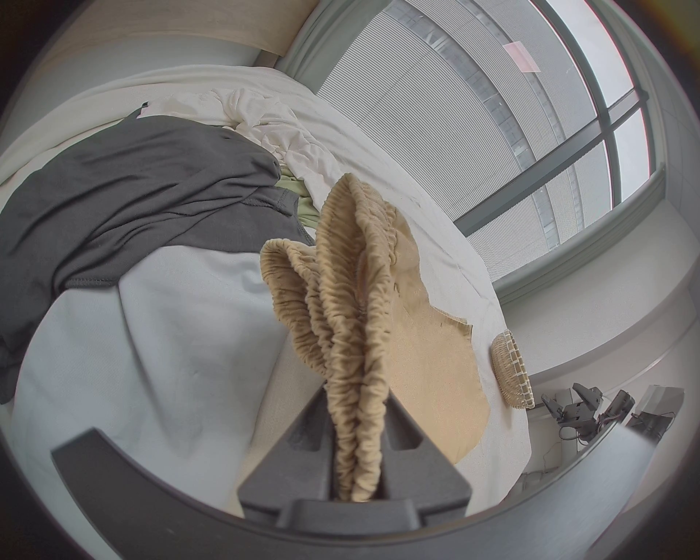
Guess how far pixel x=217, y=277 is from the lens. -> Approximately 11.8 cm.
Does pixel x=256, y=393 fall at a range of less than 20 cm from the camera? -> Yes.
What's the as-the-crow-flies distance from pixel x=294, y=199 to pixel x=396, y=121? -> Approximately 112.1 cm.
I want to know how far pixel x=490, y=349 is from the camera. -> Approximately 49.1 cm.
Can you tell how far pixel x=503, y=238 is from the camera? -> Approximately 125.6 cm.
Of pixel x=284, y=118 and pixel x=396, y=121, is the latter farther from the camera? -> Yes.
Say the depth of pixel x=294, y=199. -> Approximately 21.1 cm.
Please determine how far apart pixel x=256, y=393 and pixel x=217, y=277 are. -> Approximately 8.9 cm.
